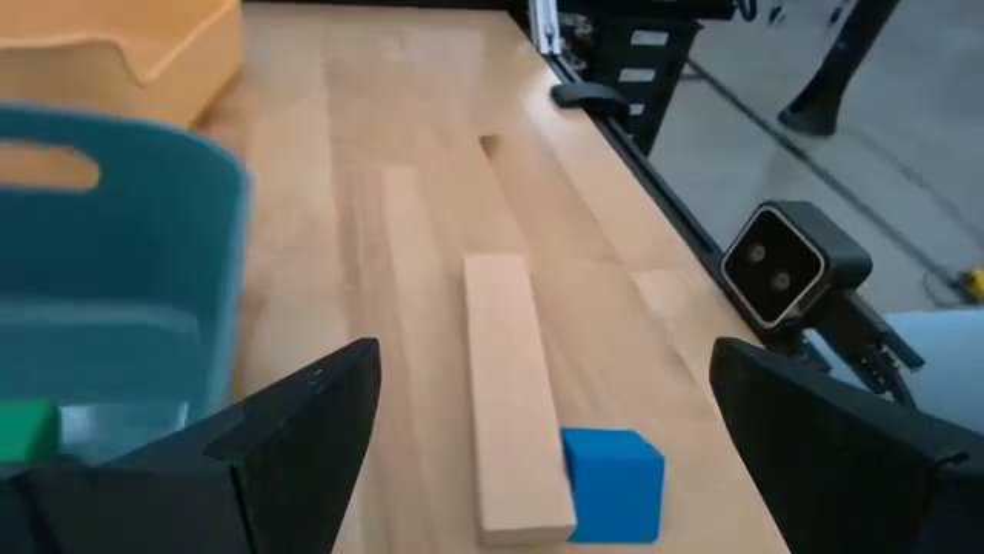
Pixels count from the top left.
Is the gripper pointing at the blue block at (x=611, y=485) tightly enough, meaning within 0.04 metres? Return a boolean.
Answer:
False
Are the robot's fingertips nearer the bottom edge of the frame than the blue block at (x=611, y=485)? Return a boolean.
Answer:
False
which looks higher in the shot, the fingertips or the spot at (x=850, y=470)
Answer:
The fingertips
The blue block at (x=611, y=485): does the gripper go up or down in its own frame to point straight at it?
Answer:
down
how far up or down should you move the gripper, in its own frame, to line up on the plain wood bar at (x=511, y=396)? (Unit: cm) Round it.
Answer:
down 4
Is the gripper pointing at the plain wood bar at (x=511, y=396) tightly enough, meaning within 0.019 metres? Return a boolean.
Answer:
False
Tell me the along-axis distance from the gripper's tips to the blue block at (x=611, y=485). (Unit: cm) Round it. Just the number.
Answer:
3
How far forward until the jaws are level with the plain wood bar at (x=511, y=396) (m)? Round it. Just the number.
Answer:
0.06
